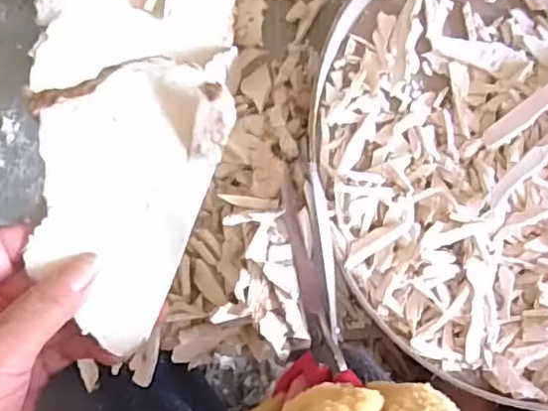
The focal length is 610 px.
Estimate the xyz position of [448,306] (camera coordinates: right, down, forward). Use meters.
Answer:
(0.103, 0.059, 0.344)

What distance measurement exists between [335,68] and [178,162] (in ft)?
0.445

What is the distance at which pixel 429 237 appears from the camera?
0.353 meters

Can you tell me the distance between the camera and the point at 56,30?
0.381m

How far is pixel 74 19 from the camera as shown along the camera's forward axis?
383 mm

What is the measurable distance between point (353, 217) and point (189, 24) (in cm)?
14.8

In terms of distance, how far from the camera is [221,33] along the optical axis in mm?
384

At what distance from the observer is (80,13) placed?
38.4 cm

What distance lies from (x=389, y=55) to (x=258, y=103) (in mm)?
87

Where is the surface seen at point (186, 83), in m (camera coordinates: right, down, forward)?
(-0.039, -0.055, 0.302)

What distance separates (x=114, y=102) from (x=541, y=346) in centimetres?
26.7

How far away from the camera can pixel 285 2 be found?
0.408m

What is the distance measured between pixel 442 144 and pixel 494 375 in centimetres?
14.5

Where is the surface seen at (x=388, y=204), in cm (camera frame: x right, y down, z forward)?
(6.9, -0.1, 36.0)

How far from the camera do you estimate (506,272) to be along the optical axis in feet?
1.156

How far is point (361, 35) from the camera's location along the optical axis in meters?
0.390

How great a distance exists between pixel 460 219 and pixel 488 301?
0.171 feet

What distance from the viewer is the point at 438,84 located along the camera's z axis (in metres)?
0.382
